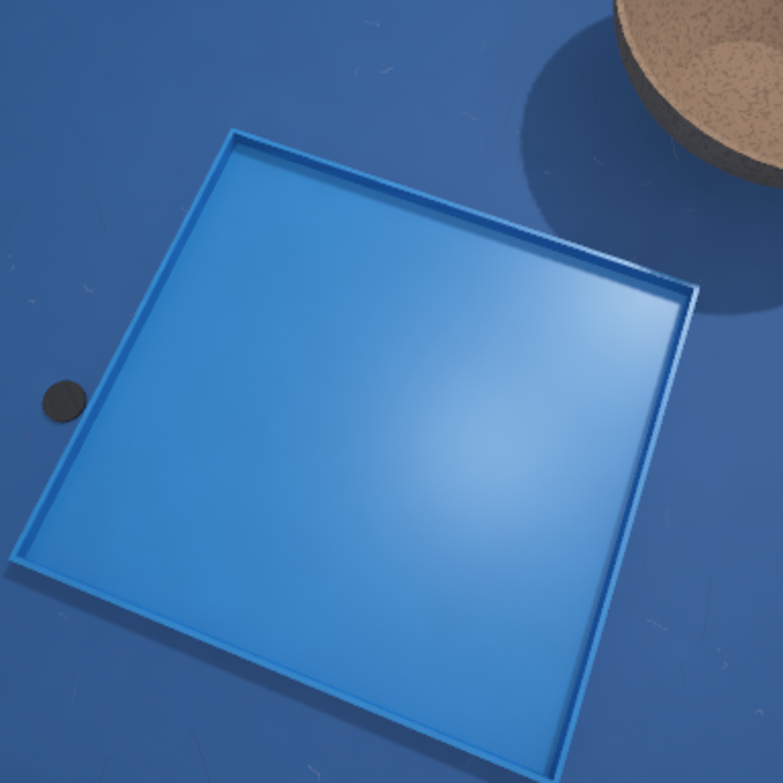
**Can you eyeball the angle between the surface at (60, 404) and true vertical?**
90 degrees

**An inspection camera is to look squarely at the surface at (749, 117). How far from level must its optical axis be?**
90 degrees

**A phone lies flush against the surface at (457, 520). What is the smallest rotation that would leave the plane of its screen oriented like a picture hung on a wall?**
90 degrees

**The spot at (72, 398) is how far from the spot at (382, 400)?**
5.3 inches

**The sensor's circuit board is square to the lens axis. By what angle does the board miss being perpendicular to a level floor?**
74 degrees

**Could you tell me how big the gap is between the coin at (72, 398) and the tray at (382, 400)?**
0.2 inches

